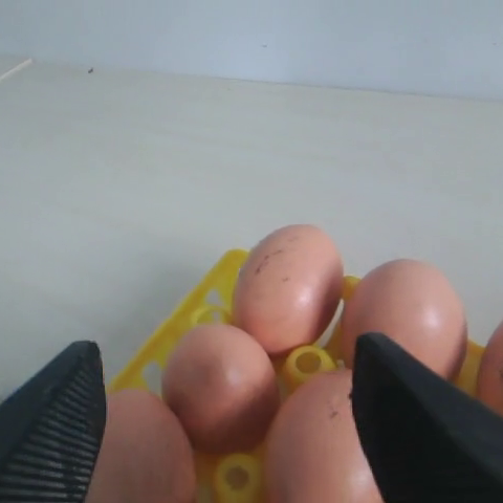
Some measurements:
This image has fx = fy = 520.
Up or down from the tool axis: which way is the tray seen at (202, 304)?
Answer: Down.
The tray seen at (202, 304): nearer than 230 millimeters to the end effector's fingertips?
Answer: Yes.
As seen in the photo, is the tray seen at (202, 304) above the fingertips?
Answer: Yes.
